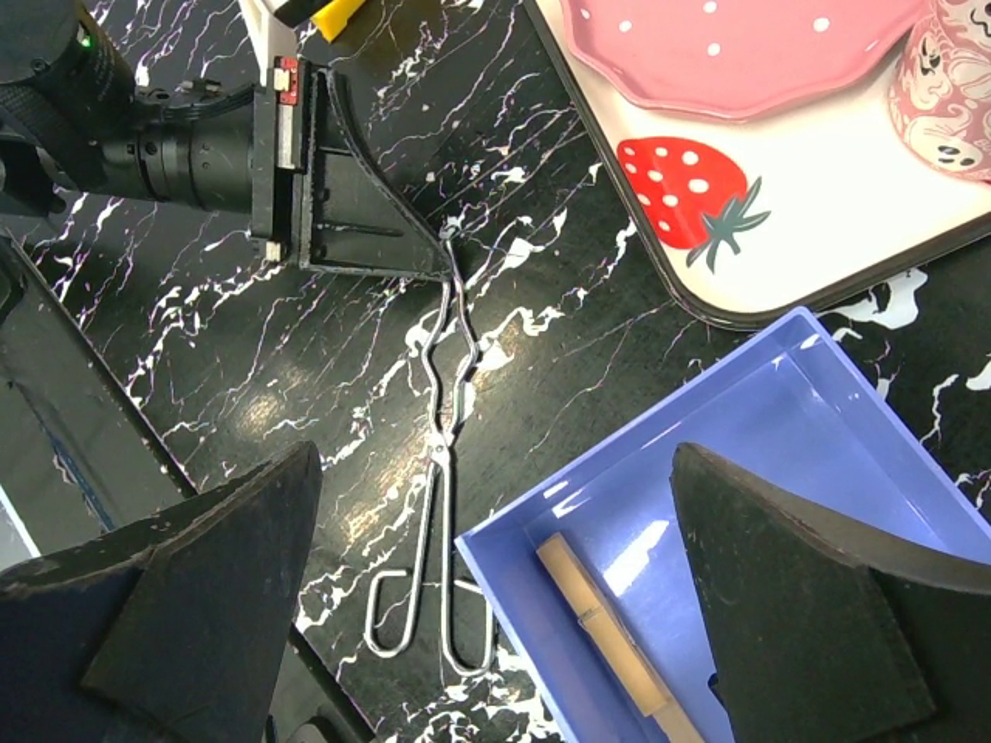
Scanning the image like a line of Arabic text, which would you come to first, the silvery forceps seen at (438, 448) or the tan wooden clamp seen at (606, 619)?
=> the tan wooden clamp
Is the x-value of the silvery forceps seen at (438, 448) larger than that of the tan wooden clamp seen at (606, 619) in the image?
=> no
To crop the tan wooden clamp seen at (606, 619) out of the photo while keeping the silvery forceps seen at (438, 448), which edge should you trim from: top or bottom?
=> bottom
For a loop over y counting down from height-1 in top-left-origin pixel coordinates, which is reached first, the silvery forceps seen at (438, 448) or the tan wooden clamp seen at (606, 619)?
=> the tan wooden clamp
